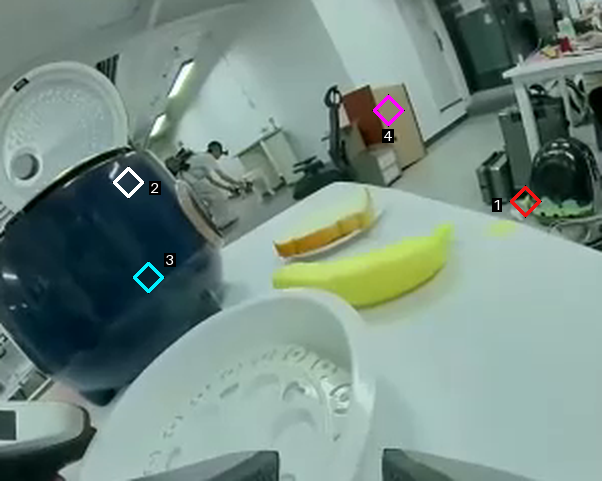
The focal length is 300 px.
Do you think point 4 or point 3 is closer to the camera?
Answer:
Point 3
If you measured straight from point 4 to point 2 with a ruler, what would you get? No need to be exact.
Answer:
Approximately 130 inches
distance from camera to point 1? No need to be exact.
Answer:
Approximately 58 inches
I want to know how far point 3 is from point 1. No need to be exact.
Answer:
Approximately 73 inches
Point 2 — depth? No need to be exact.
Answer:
Approximately 12 inches
